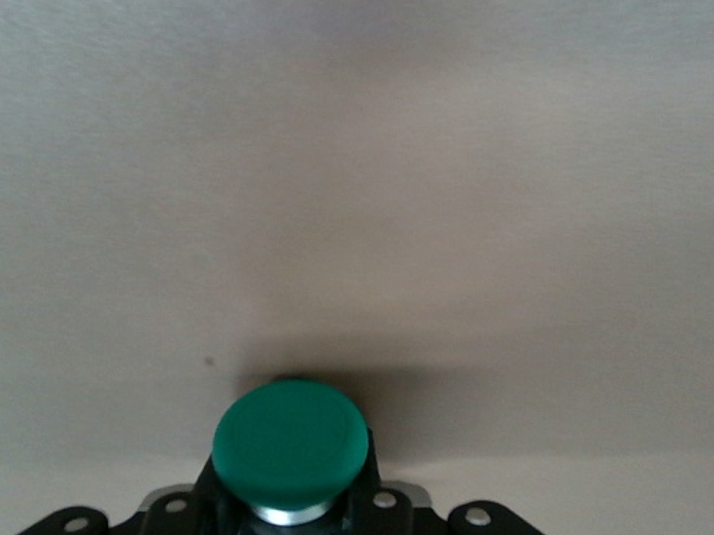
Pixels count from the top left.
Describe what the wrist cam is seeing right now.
A mostly blank, blurry grey-beige surface with a soft shadow, and a round green cap on a black bracket with metal fasteners at the bottom edge.

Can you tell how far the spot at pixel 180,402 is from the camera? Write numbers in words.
six inches

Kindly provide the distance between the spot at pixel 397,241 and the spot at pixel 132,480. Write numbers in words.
five inches

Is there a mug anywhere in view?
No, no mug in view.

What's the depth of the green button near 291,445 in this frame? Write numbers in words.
five inches

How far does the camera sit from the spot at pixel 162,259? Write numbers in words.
five inches

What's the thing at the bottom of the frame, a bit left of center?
It's a round green disc or cap with a shiny metal rim, on a black mount.

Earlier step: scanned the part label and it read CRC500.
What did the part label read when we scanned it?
CRC500

